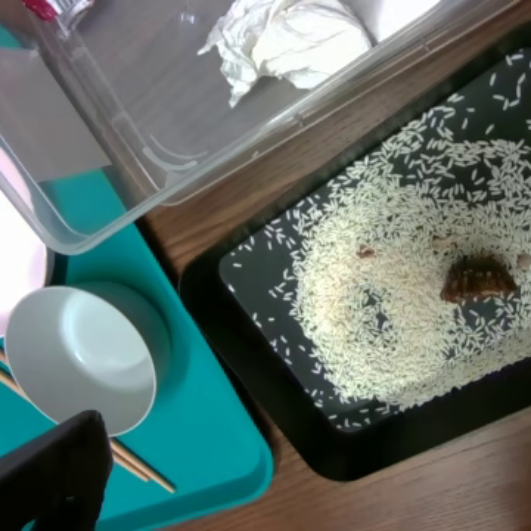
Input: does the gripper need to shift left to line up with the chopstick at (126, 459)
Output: yep
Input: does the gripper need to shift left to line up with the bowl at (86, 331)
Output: yep
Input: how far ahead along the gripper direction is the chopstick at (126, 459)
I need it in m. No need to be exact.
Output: 0.23 metres
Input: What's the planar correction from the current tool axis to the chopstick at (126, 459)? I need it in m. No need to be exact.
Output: left: 0.17 metres, then down: 0.26 metres
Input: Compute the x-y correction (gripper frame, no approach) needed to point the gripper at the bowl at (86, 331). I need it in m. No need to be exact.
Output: left: 0.19 metres, then down: 0.14 metres
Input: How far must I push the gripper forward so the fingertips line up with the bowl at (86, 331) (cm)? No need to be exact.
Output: 25 centimetres
